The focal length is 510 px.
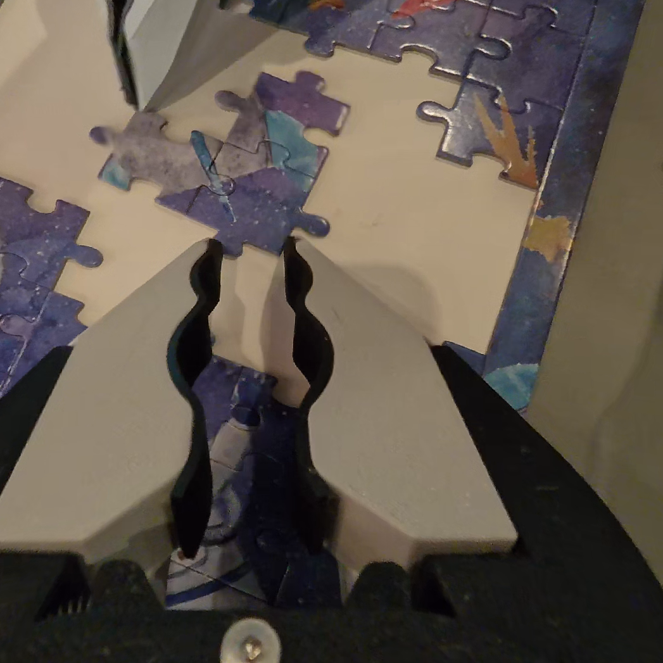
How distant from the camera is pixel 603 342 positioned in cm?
15.6

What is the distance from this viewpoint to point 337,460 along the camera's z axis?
0.252 ft

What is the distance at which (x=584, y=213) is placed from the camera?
0.532 ft

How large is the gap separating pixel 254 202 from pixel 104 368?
8.2 cm

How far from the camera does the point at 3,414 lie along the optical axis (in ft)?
0.247

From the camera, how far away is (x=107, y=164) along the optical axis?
150 mm

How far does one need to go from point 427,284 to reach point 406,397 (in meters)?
0.071

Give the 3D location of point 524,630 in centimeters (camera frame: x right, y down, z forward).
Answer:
(2.0, 3.2, 6.1)

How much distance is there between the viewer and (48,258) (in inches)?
5.65

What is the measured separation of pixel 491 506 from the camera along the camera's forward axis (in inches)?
2.91

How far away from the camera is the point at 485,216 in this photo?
0.159 m

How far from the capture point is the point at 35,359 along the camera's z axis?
0.455 ft

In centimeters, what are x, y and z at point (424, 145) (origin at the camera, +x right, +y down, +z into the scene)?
(2.7, -5.9, 16.1)

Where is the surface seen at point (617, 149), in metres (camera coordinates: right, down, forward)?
(0.085, -0.056, 0.166)
